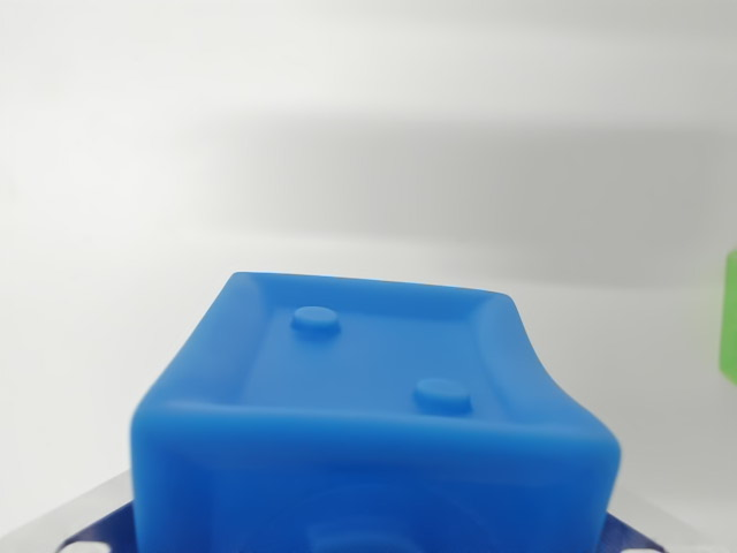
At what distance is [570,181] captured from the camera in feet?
0.766

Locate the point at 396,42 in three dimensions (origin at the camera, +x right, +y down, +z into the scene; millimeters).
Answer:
(7, -88, 219)

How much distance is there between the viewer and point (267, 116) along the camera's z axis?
0.745 feet

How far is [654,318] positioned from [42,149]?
259mm

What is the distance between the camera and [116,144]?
0.756 feet

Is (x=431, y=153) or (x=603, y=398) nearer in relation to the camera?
(x=431, y=153)

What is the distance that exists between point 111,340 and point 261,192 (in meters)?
0.094

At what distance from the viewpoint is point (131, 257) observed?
243 millimetres

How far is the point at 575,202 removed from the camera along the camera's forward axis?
236 mm

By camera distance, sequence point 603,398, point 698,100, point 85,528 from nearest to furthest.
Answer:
point 85,528, point 698,100, point 603,398

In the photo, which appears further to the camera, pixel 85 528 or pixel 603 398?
pixel 603 398

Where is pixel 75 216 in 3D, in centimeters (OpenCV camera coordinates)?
(-12.3, -2.5, 23.8)

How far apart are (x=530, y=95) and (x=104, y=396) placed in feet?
0.725

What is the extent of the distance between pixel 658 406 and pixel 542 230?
0.320 feet

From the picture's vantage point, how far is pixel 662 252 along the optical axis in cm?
24.2

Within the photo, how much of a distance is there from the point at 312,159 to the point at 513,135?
79 mm

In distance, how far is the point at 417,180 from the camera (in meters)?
0.234

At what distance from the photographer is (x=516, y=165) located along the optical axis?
0.761 ft

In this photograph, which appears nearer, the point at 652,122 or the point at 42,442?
the point at 652,122

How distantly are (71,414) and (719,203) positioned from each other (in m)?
0.290

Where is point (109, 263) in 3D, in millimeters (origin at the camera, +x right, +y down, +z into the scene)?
(-111, -6, 244)

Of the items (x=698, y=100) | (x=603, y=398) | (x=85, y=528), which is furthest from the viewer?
(x=603, y=398)

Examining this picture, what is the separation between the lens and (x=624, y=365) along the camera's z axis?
25.6cm
